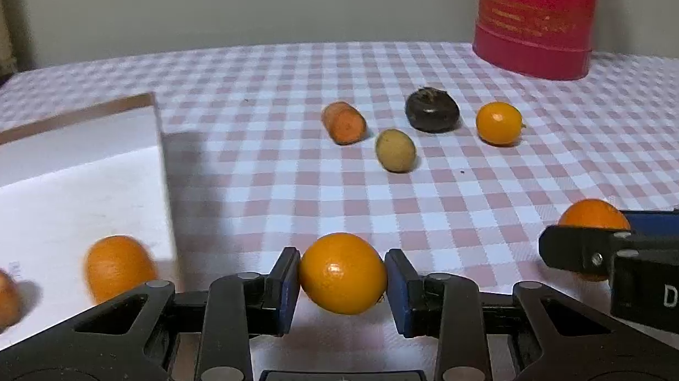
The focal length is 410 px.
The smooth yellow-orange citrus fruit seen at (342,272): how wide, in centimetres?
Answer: About 3.1 centimetres across.
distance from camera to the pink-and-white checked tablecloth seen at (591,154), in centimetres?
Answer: Estimated at 28.6 centimetres.
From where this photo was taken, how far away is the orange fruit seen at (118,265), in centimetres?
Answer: Maybe 15.1 centimetres.
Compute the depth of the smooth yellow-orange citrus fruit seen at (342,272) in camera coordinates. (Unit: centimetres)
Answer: 13.5 centimetres, roughly.
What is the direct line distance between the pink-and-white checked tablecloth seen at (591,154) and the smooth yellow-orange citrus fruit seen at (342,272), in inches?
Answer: It's about 9.9 inches.
